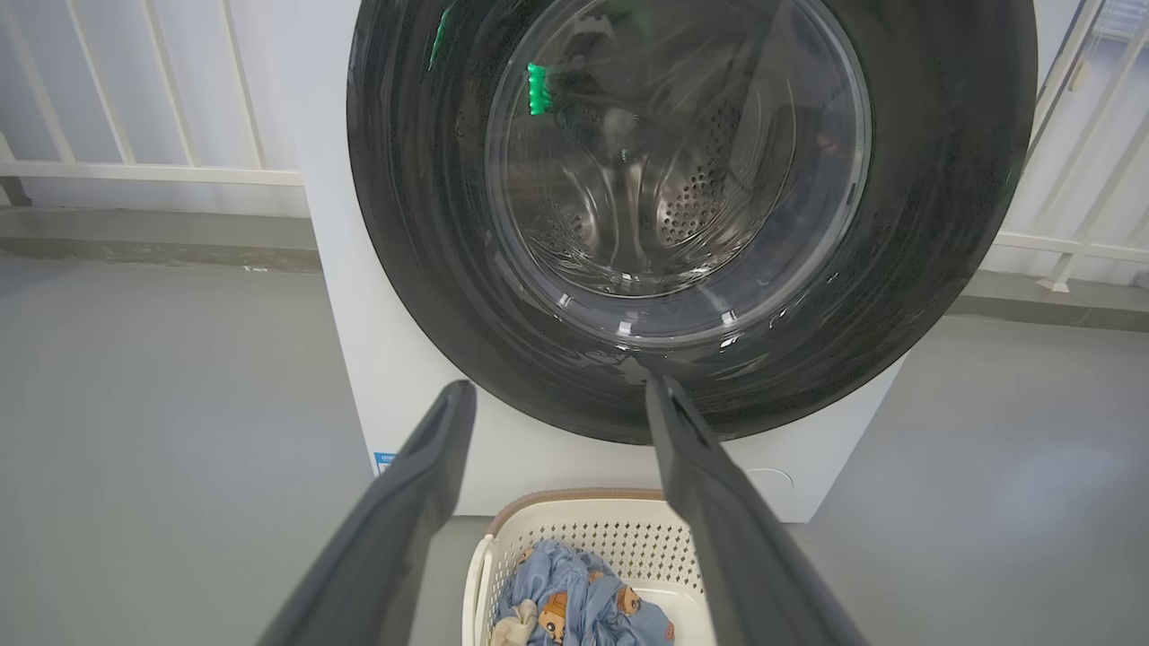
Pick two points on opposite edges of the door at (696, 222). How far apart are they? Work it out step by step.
Physical size ~ 44.6 cm
Opposite edges: (365, 222), (1001, 222)
Apparent size = 1001 - 365 = 636 px
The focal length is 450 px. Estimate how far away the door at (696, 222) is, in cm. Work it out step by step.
Distance = focal length * physical size / apparent size = 450 * 44.6 / 636 = 31.6 cm
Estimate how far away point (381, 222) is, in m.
0.331
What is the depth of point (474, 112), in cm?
31.8
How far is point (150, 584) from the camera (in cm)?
47.8
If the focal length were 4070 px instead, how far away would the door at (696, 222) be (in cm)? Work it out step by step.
Distance = focal length * physical size / apparent size = 4070 * 44.6 / 636 = 285.4 cm
